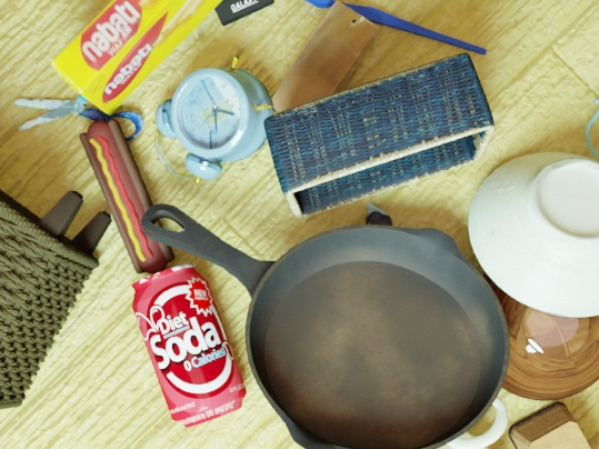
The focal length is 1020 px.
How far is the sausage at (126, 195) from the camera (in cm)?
96.9
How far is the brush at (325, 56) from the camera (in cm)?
96.7
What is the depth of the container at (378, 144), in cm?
91.2
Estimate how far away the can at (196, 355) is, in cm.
95.4
